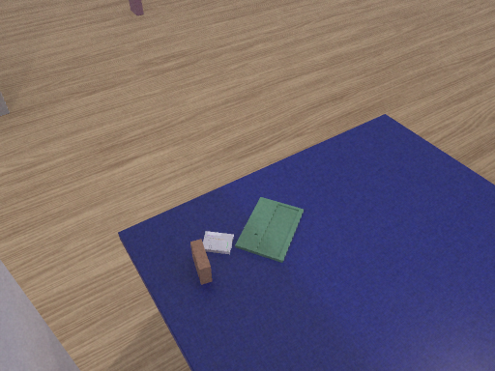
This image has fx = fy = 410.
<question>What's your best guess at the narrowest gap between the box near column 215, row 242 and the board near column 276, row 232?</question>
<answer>0.008 meters</answer>
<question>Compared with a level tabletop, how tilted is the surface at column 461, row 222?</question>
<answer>0 deg</answer>
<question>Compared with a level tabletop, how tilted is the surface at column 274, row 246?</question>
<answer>0 deg</answer>
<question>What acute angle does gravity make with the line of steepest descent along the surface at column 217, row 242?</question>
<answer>90 deg</answer>
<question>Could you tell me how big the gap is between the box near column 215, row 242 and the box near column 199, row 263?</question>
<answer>0.008 meters</answer>
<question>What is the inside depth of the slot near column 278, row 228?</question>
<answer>0.005 meters</answer>
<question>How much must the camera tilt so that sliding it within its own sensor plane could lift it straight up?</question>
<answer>45 deg</answer>
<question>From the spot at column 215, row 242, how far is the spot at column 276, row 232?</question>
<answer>0.139 meters</answer>
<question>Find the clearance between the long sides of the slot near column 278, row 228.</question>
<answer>0.051 meters</answer>
